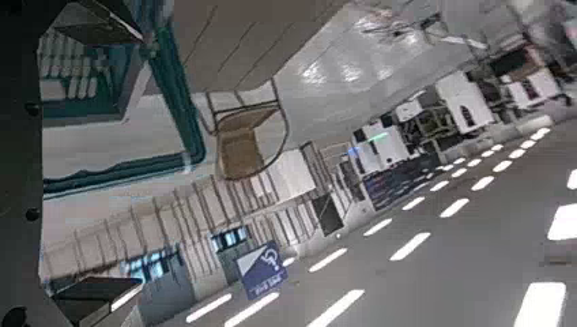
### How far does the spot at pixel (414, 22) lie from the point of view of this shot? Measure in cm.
261.3 centimeters.

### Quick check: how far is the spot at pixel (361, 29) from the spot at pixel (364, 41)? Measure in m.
Close to 0.234 meters.

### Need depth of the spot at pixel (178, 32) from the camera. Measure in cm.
Looks like 48.9 centimeters.

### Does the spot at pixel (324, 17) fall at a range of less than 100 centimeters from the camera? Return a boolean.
True

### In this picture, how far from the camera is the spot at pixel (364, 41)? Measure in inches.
Its depth is about 102.8 inches.

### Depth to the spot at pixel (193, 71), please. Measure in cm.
It's about 61.5 centimeters away.

